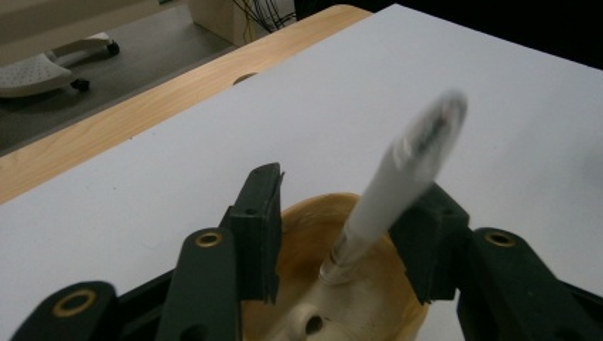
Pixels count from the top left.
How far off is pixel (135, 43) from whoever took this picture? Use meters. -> 1.705 meters.
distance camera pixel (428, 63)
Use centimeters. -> 34.5 centimeters.
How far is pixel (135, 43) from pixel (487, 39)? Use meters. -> 1.840 meters.
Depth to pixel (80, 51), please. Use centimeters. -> 165.7 centimeters.
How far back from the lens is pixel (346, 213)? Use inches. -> 5.3 inches.
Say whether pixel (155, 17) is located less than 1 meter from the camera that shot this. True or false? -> False.
